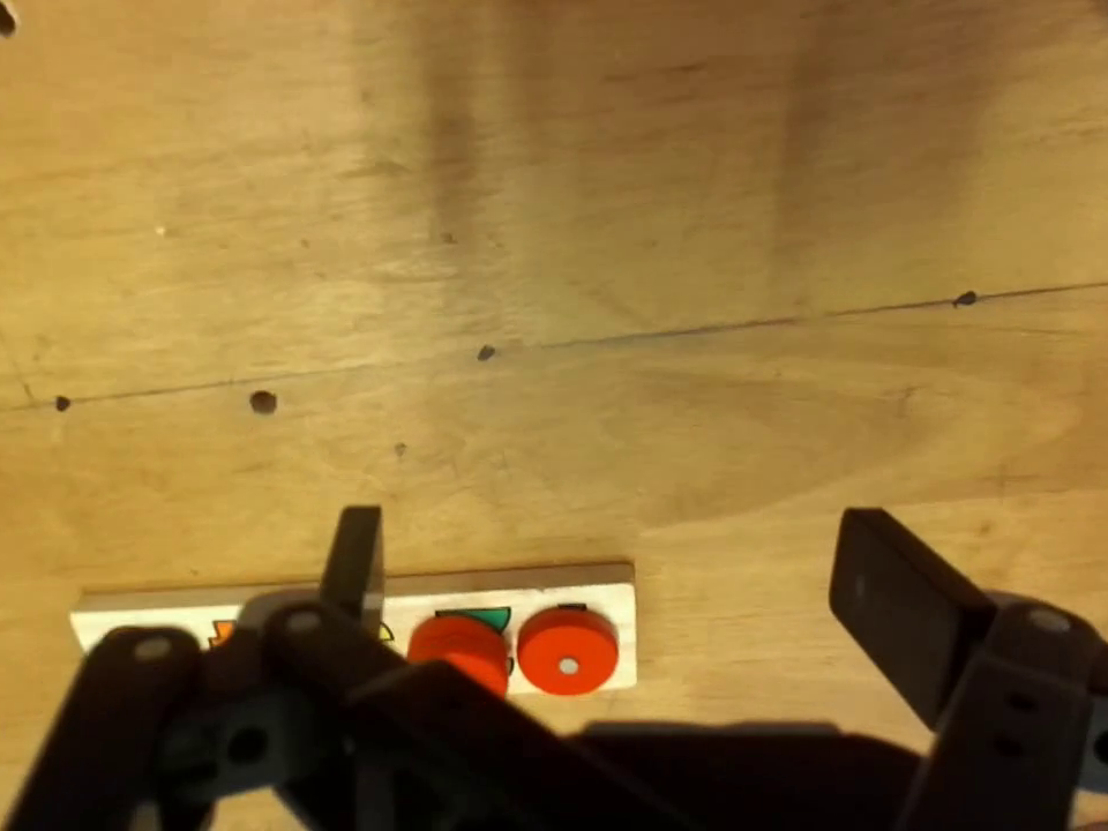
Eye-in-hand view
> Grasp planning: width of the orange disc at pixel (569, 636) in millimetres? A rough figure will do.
Around 36 mm across.
